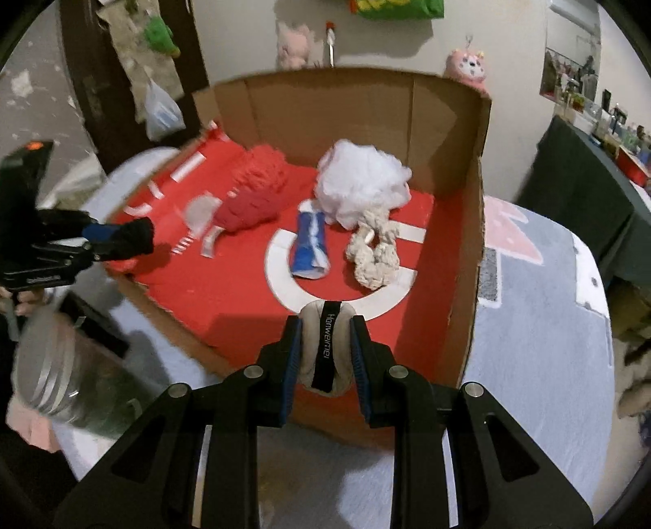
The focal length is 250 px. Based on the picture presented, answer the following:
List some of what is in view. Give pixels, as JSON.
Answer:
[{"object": "cream knotted rope", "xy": [372, 252]}]

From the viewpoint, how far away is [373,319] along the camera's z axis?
184 mm

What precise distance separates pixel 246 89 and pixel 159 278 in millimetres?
261

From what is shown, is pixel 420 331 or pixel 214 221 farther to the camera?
pixel 214 221

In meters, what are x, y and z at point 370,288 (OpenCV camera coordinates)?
(0.035, 0.021, 0.184)

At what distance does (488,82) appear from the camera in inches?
25.73

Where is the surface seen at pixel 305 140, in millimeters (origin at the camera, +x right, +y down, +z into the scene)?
(-24, -154, 300)

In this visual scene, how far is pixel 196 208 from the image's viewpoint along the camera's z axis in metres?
0.267

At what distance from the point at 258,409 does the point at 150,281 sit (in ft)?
0.753

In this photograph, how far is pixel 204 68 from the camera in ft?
3.547

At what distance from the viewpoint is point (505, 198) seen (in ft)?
3.252

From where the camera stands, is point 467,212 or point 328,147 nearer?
point 467,212

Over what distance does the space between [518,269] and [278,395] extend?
246 mm

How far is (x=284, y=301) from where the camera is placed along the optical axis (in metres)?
0.200

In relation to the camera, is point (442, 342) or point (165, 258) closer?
point (442, 342)

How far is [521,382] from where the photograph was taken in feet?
0.434

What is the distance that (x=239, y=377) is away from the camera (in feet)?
0.230

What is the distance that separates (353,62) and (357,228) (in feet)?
3.382
